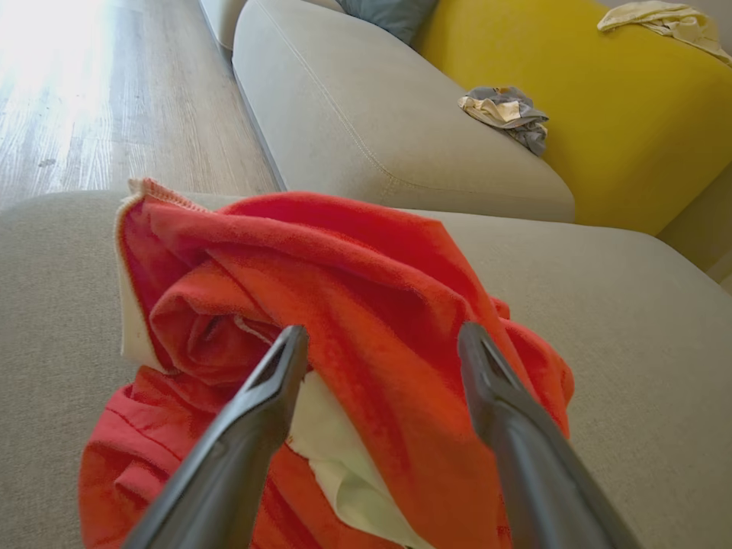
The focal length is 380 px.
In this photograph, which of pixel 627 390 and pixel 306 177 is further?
pixel 306 177

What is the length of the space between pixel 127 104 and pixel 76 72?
227mm

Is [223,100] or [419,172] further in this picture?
[223,100]

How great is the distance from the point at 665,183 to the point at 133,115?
53.46 inches

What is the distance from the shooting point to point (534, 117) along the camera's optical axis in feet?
2.553

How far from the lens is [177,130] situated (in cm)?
108.5

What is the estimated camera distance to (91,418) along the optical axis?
202 mm

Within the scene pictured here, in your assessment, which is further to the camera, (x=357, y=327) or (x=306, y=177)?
(x=306, y=177)

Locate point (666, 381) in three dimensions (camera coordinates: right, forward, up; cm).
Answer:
(30.2, 36.4, -10.8)

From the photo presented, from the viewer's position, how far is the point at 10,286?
257 mm

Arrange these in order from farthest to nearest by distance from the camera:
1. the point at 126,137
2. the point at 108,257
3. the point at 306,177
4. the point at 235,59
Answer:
the point at 235,59, the point at 126,137, the point at 306,177, the point at 108,257

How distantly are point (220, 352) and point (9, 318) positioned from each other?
0.185 metres

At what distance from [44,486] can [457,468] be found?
0.196m

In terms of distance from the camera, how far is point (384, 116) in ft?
2.249

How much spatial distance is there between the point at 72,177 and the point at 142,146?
0.206 metres

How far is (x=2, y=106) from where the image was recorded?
0.919 m

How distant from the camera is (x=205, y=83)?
1353 millimetres

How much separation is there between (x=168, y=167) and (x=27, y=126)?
334 mm

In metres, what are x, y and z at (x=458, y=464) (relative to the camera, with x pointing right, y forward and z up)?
(0.029, 0.117, -0.059)

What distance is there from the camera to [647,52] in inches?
28.66

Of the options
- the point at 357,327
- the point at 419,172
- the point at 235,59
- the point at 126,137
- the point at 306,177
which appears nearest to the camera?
the point at 357,327

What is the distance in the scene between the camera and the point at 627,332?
40.1 cm

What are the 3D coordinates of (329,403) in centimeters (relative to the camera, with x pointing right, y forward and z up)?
(-1.3, 13.9, -4.8)
